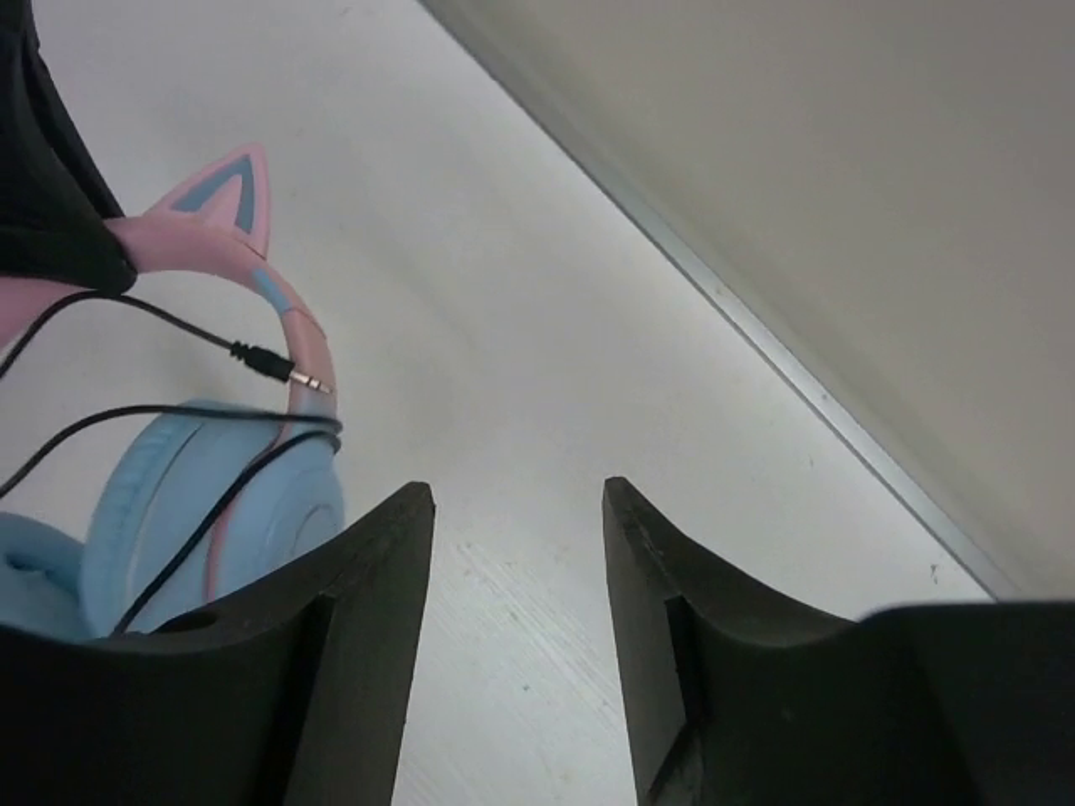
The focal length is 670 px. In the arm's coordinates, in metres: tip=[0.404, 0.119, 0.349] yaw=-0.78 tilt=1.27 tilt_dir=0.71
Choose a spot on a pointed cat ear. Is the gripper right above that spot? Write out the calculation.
Pointed cat ear: pixel (225, 193)
Going straight down, the gripper lands at: (420, 615)
Error right in the picture ≈ -0.097 m
Error up in the picture ≈ 0.132 m
Picture right, in the arm's axes = (cos(yaw), sin(yaw)) = (cos(-0.78), sin(-0.78)) = (0.711, -0.703)
Picture up, in the arm's axes = (-sin(yaw), cos(yaw)) = (0.703, 0.711)
Move = error right × picture right + error up × picture up = -0.097 × (0.711, -0.703) + 0.132 × (0.703, 0.711) = (0.024, 0.162) m
Target = tip + move = (0.404, 0.119) + (0.024, 0.162) = (0.428, 0.281) m
Length of the move = √(0.024² + 0.162²) = 0.164 m
Lined up (within 0.02 m)? 0.164 ≥ 0.02, so no
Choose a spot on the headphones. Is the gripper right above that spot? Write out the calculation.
Headphones: pixel (225, 491)
Going straight down, the gripper lands at: (420, 615)
Error right in the picture ≈ -0.076 m
Error up in the picture ≈ 0.015 m
Picture right, in the arm's axes = (cos(yaw), sin(yaw)) = (cos(-0.78), sin(-0.78)) = (0.711, -0.703)
Picture up, in the arm's axes = (-sin(yaw), cos(yaw)) = (0.703, 0.711)
Move = error right × picture right + error up × picture up = -0.076 × (0.711, -0.703) + 0.015 × (0.703, 0.711) = (-0.043, 0.064) m
Target = tip + move = (0.404, 0.119) + (-0.043, 0.064) = (0.361, 0.183) m
Length of the move = √((-0.043)² + 0.064²) = 0.077 m
Lined up (within 0.02 m)? 0.077 ≥ 0.02, so no
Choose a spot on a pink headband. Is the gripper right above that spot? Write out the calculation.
Pink headband: pixel (207, 227)
Going straight down, the gripper lands at: (420, 615)
Error right in the picture ≈ -0.101 m
Error up in the picture ≈ 0.117 m
Picture right, in the arm's axes = (cos(yaw), sin(yaw)) = (cos(-0.78), sin(-0.78)) = (0.711, -0.703)
Picture up, in the arm's axes = (-sin(yaw), cos(yaw)) = (0.703, 0.711)
Move = error right × picture right + error up × picture up = -0.101 × (0.711, -0.703) + 0.117 × (0.703, 0.711) = (0.010, 0.154) m
Target = tip + move = (0.404, 0.119) + (0.010, 0.154) = (0.414, 0.273) m
Length of the move = √(0.010² + 0.154²) = 0.154 m
Lined up (within 0.02 m)? 0.154 ≥ 0.02, so no
